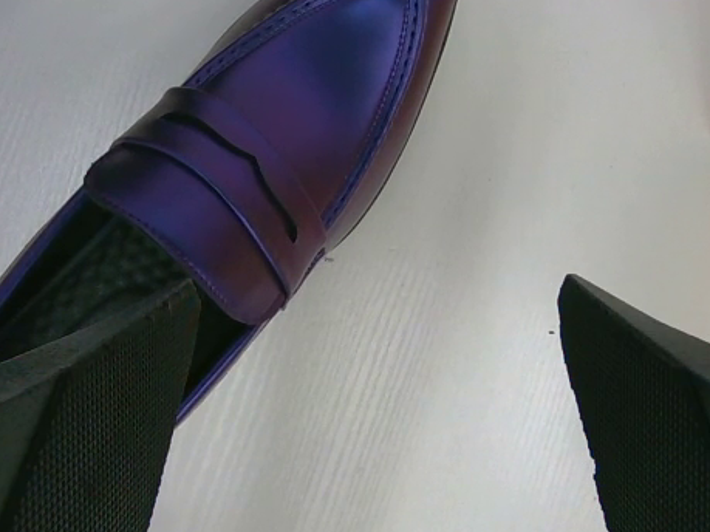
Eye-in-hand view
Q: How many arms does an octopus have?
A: Eight arms
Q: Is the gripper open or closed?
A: It is open.
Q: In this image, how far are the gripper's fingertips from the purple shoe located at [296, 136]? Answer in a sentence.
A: The fingertips are 10.0 cm from the purple shoe located at [296, 136].
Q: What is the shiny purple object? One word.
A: Loafer
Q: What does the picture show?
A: A shiny purple loafer lies on a pale surface, with the two dark, textured fingers of a gripper at the lower edges.
